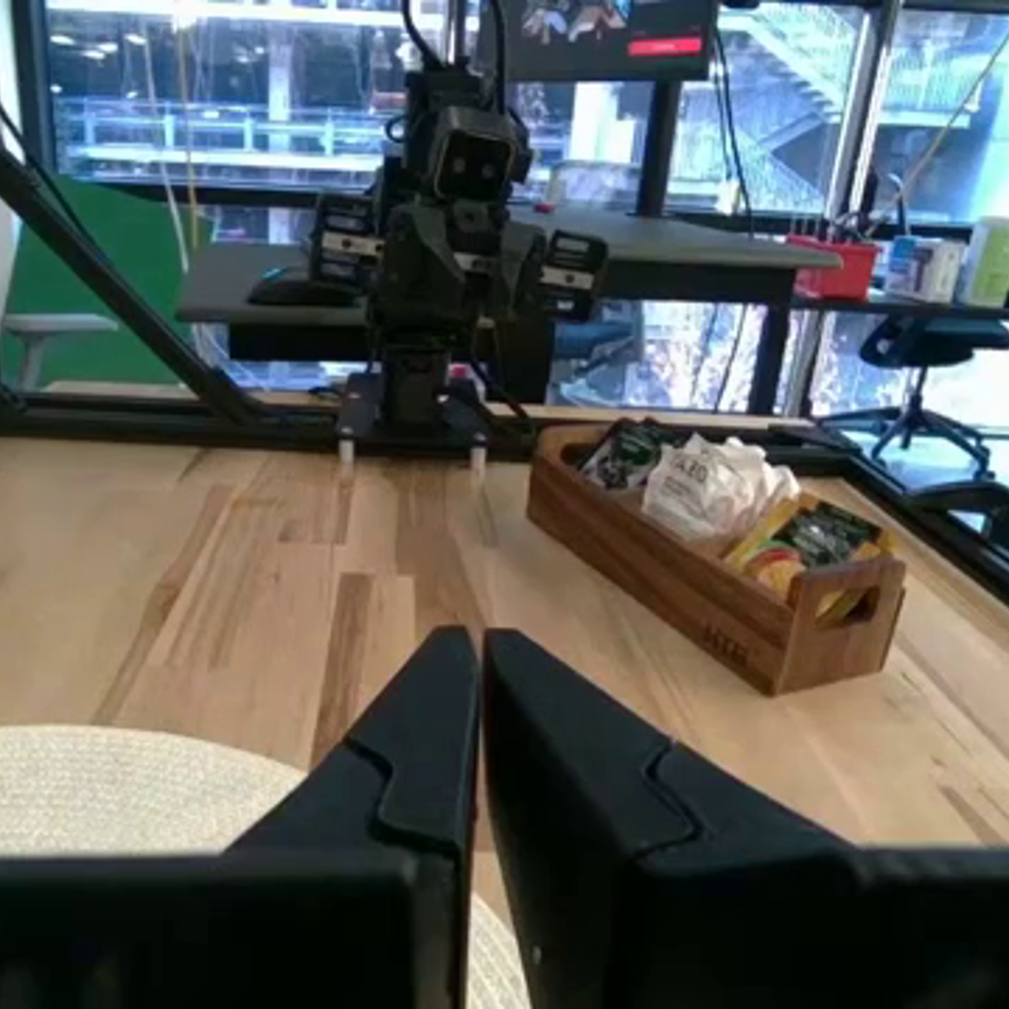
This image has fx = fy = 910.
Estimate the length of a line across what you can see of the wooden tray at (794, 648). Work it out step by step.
True size ≈ 23.5 cm
Edge pixels: (530, 489), (887, 652)
Size in the image = √((887 − 530)² + (652 − 489)²) = 392 px
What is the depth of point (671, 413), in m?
0.921
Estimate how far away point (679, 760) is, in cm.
7.1
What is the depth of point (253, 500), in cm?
64.2
